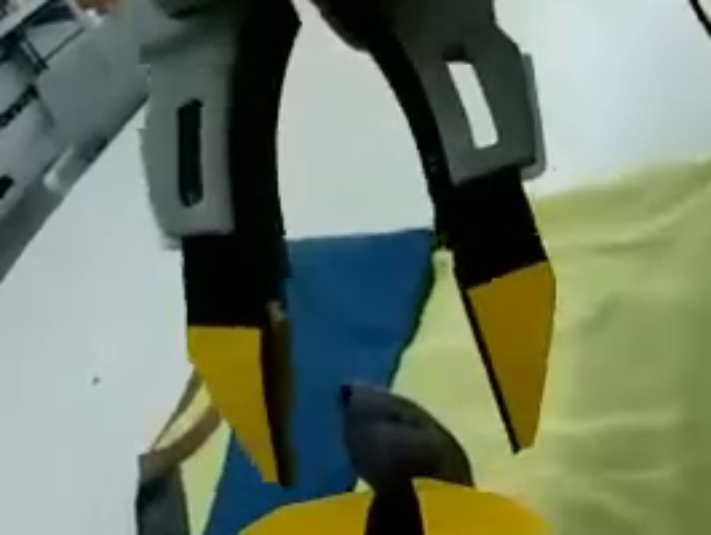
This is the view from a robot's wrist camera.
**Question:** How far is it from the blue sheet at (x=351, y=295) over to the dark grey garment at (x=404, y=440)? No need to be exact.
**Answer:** roughly 25 cm

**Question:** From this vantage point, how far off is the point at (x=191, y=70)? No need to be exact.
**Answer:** roughly 13 cm

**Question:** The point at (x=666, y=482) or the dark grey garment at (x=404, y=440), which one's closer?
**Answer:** the dark grey garment at (x=404, y=440)

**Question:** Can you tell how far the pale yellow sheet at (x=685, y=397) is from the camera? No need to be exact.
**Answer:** roughly 23 cm

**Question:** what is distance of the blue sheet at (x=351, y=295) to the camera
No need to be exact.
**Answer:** roughly 39 cm

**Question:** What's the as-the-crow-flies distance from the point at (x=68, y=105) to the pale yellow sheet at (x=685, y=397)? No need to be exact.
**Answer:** roughly 243 cm

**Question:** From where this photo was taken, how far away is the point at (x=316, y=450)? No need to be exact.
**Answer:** roughly 32 cm

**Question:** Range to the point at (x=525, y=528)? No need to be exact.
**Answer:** roughly 9 cm

